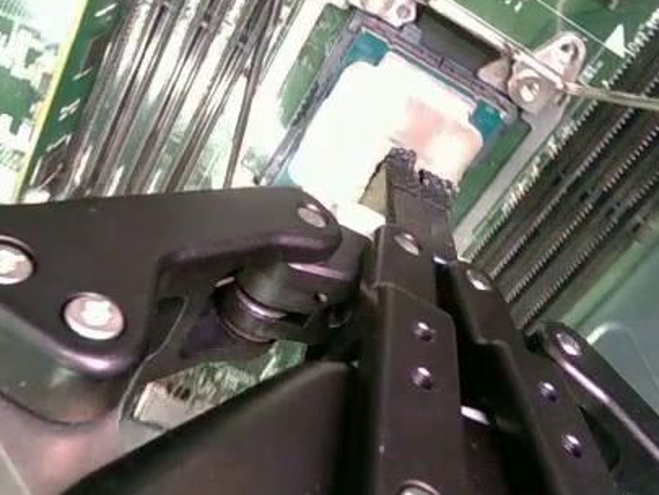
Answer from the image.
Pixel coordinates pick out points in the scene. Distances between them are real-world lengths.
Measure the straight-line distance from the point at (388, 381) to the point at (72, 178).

Measured in 3D, the distance from the point at (388, 381) to the point at (72, 178) is 13.9 centimeters.

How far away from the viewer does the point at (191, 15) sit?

From the viewpoint of this photo, the point at (191, 15) is 16.4 centimeters away.

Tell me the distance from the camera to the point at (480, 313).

In this image, the depth of the point at (480, 313) is roughly 11.2 centimeters.

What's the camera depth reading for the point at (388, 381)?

The depth at the point at (388, 381) is 7.8 centimeters.

